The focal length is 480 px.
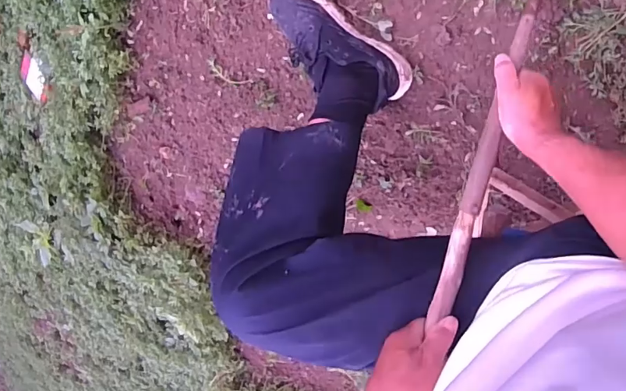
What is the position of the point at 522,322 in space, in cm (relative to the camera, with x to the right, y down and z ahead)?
(16.1, 10.8, 35.1)

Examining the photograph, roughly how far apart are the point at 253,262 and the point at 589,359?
36.9cm

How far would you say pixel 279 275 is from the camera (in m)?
0.528

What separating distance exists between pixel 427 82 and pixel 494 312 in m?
0.470

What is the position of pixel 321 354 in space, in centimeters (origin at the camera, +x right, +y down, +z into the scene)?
(0.1, 18.0, 52.7)

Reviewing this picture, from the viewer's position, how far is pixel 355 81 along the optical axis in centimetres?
69.1

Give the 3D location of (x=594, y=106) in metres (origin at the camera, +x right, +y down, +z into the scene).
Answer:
(0.459, -0.142, 0.679)

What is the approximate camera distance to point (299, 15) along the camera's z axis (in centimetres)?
70.7

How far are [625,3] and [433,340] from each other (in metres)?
0.560

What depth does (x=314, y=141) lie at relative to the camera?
2.105 feet

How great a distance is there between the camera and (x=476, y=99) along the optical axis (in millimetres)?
747

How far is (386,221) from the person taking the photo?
37.71 inches

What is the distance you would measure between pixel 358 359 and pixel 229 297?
0.518 ft

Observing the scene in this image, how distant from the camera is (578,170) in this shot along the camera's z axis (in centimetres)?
40.1

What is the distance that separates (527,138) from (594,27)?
1.011 feet

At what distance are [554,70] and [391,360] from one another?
0.526 metres

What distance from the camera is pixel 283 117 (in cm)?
90.3

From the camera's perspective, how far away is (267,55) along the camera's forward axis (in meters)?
0.860
